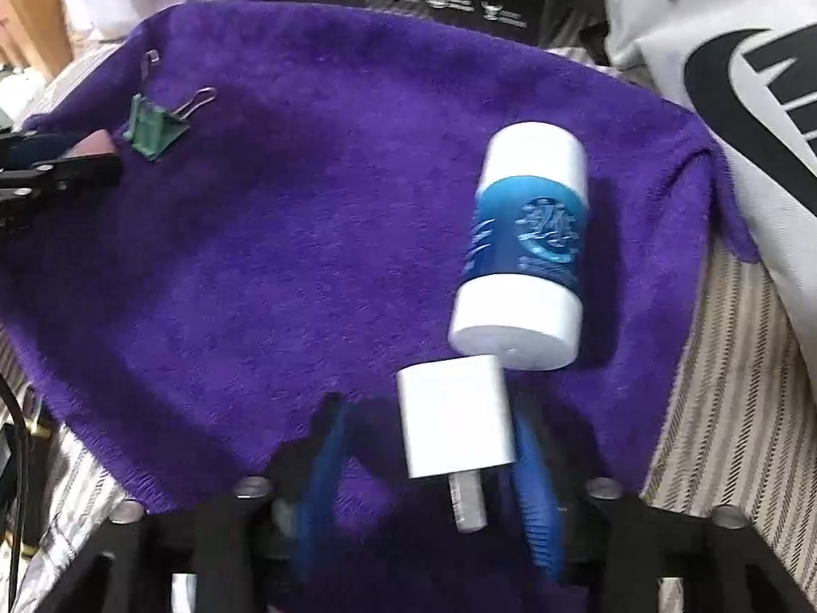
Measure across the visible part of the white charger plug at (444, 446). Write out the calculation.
Actual size ≈ 2.6 cm
Opposite edges: (406, 451), (512, 438)
Apparent size = √((512 - 406)² + (451 - 438)²) = 107 px
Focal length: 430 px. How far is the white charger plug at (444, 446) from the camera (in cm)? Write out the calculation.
Distance from the camera = focal length · actual size / apparent size = 430 · 2.6 / 107 = 10.4 cm
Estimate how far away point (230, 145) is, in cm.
18.2
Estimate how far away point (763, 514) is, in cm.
10.7
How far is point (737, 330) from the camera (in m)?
0.140
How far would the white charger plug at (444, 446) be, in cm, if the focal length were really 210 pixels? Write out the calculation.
Distance from the camera = focal length · actual size / apparent size = 210 · 2.6 / 107 = 5.1 cm
